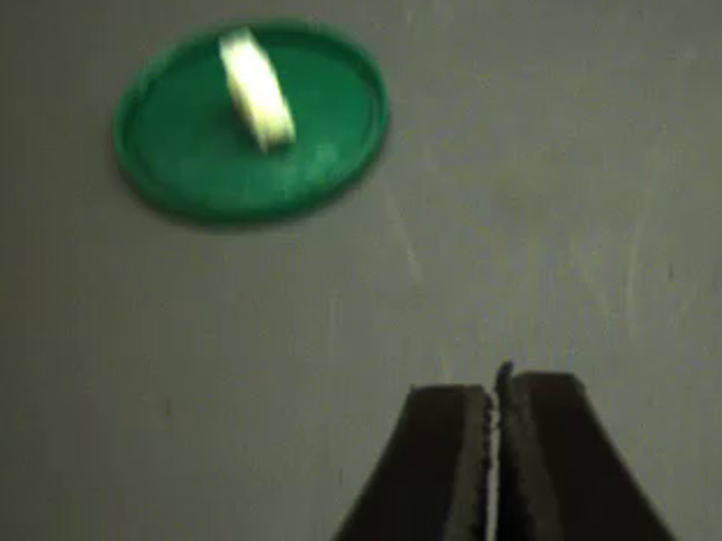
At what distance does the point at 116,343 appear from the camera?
1.058ft

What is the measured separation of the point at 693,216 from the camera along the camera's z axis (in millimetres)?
333

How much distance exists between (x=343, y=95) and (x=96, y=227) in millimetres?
69

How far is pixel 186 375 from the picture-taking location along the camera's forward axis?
31.4 centimetres

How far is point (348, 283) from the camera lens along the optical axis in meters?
0.330

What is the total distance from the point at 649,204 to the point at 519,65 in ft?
0.179

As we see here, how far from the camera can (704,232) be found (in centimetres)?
33.0

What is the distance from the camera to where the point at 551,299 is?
12.72 inches

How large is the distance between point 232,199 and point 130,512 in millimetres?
82

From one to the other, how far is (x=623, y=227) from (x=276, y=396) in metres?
0.093

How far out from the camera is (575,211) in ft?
1.104

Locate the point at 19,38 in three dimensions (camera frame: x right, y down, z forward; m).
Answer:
(-0.088, -0.060, 0.378)

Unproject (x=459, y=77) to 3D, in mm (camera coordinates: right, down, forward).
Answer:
(25, -50, 364)

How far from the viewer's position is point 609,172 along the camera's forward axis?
342 millimetres

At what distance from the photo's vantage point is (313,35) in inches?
14.51

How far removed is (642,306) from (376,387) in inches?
2.54

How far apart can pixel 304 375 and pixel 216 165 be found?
64mm

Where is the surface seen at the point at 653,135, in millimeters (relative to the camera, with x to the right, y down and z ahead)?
(73, -34, 345)
